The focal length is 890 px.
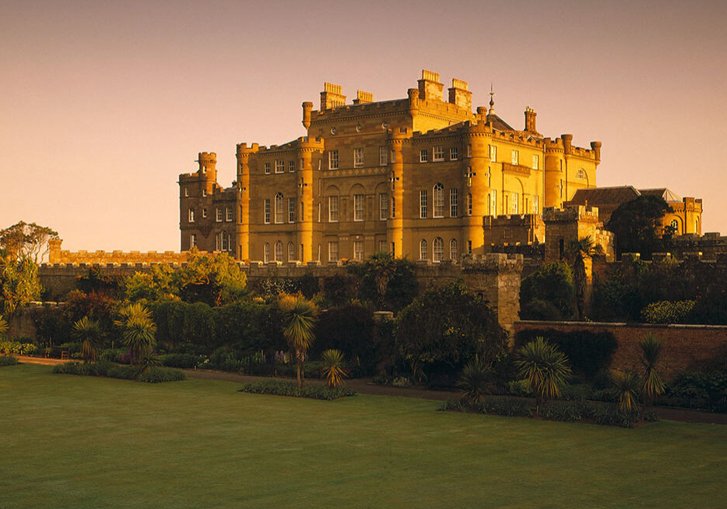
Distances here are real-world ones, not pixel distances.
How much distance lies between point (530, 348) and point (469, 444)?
20.7 feet

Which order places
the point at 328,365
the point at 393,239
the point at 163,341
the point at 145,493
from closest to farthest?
the point at 145,493 < the point at 328,365 < the point at 163,341 < the point at 393,239

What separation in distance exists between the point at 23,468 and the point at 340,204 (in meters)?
56.4

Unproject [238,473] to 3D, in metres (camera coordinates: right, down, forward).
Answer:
(-3.11, 5.45, 22.24)

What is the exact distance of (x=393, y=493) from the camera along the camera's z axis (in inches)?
803

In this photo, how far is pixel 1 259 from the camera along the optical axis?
68471mm

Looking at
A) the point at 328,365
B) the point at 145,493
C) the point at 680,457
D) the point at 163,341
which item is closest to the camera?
the point at 145,493

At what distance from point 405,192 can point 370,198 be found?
14.6 feet

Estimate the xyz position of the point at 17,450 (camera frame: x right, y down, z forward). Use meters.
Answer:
(-9.69, 5.49, 24.97)

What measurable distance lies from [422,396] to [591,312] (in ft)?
46.2

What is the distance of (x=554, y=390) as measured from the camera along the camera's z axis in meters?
30.5

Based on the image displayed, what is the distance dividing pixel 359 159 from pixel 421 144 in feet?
23.6

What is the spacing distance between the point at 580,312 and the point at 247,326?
59.2ft

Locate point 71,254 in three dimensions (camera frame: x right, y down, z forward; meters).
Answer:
(-26.18, 0.00, 79.72)

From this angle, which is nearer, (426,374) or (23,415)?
(23,415)

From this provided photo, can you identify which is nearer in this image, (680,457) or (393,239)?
(680,457)

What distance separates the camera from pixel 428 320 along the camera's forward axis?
3922cm

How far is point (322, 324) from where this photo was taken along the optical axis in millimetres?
45931

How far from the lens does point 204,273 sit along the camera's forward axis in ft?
189

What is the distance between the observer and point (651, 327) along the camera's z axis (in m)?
36.9

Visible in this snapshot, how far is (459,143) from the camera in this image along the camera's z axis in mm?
70456

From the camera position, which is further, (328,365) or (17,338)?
(17,338)

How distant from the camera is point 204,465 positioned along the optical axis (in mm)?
23157
